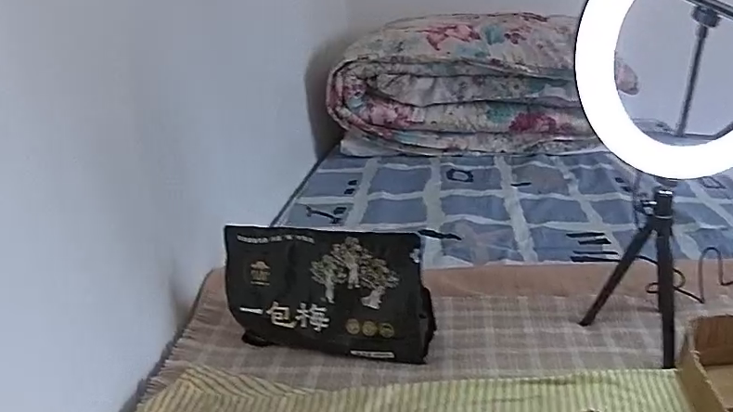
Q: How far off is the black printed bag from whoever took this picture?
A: 0.620 m
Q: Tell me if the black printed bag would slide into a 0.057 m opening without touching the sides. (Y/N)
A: N
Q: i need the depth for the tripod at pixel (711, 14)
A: 0.443 m
